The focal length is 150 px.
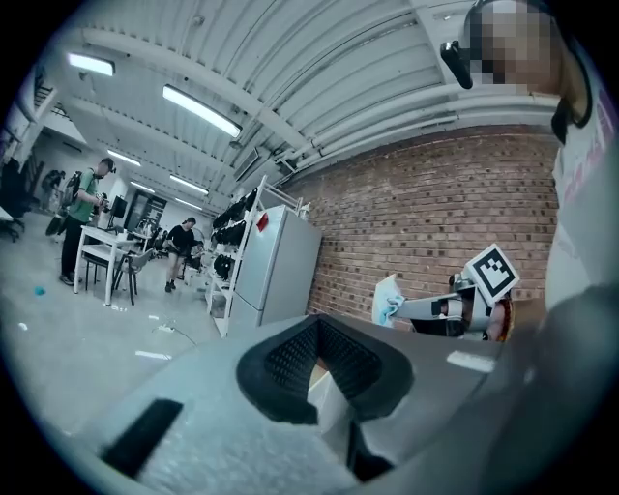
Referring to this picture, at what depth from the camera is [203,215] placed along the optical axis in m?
4.673

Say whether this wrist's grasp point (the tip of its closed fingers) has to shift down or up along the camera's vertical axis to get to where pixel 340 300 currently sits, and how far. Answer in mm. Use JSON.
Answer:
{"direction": "down", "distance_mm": 457}

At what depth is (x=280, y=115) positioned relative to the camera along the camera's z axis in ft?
5.228

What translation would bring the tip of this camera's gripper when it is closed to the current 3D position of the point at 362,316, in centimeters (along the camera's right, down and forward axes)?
(37.7, 53.7, 95.1)

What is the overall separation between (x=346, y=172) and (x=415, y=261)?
50.07 inches

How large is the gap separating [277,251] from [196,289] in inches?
88.62

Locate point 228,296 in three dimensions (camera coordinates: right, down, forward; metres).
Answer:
(-0.871, 0.548, 1.321)

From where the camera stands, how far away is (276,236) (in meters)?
1.106

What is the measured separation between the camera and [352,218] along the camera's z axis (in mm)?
1410

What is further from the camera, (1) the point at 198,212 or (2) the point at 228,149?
(1) the point at 198,212

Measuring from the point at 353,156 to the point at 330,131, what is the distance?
0.450m

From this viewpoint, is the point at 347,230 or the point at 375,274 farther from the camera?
the point at 347,230

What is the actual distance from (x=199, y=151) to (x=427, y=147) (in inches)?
154.11

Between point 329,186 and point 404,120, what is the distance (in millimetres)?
1114

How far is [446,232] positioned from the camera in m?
0.809

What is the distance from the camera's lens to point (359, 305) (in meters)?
1.109

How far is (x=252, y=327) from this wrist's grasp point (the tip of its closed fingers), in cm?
115.5

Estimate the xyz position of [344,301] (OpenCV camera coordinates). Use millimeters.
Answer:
(269, 509, 1206)

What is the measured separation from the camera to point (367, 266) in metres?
1.166

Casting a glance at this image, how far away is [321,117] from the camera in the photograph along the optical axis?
1.540 meters

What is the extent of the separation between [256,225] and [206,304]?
2.082 m

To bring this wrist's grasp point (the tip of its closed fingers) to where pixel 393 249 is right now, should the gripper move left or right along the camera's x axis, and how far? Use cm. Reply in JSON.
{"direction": "right", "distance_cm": 60.8}

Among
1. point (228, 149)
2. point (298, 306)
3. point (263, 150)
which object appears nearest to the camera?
point (298, 306)

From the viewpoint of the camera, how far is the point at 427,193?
0.956 metres

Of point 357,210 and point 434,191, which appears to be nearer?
point 434,191

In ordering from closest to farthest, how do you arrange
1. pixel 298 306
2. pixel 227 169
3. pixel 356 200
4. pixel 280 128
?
pixel 298 306 < pixel 356 200 < pixel 280 128 < pixel 227 169

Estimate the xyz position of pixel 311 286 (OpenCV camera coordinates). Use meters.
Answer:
(-0.021, 0.465, 1.507)
